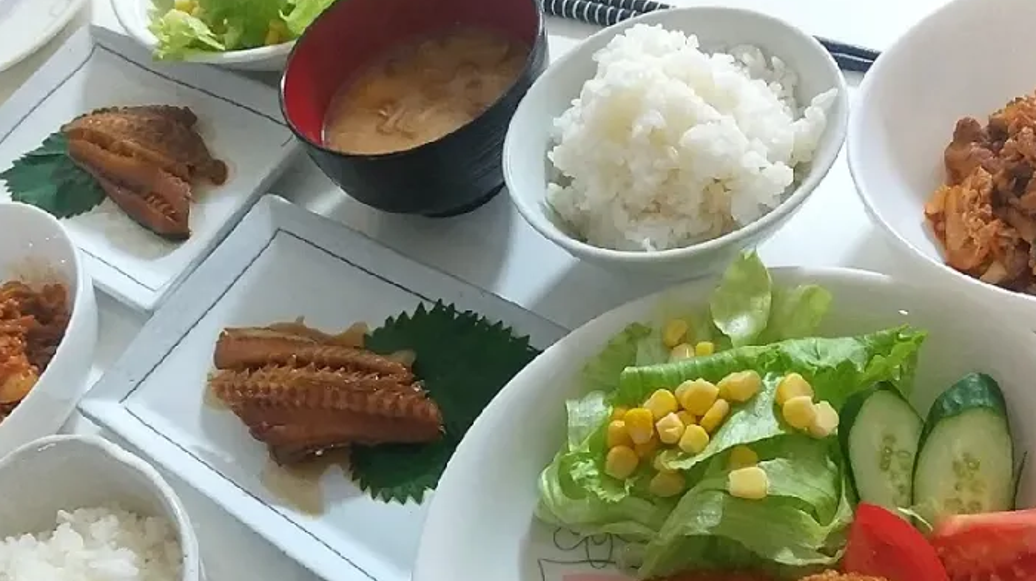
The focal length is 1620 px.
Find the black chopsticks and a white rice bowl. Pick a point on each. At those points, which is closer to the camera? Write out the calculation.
Black chopsticks: pixel (635, 6), depth ≈ 67.0 cm
White rice bowl: pixel (680, 142), depth ≈ 55.4 cm
Comparison: 55.4 < 67.0
Closer: white rice bowl
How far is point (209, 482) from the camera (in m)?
0.597
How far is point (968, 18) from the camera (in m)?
0.572
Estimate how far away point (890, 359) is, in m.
0.493
